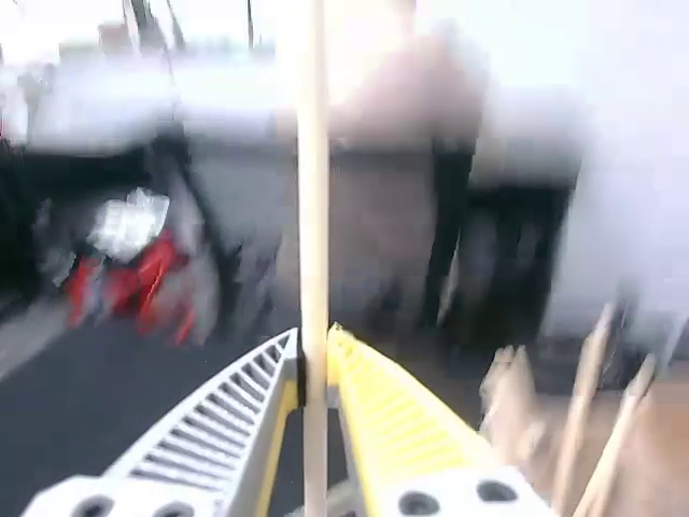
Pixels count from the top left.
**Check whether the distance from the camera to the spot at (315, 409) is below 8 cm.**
no

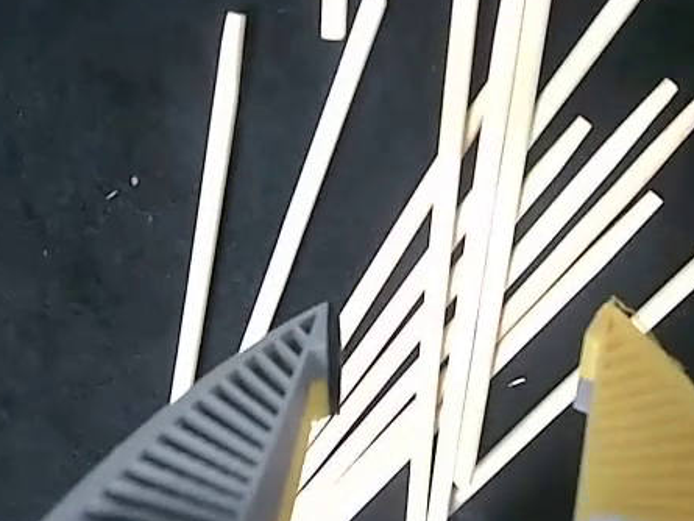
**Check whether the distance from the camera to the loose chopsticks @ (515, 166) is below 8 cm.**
no

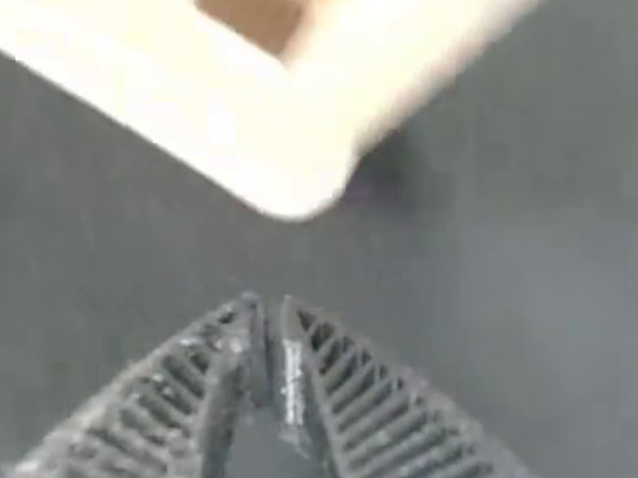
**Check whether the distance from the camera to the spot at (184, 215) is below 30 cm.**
yes

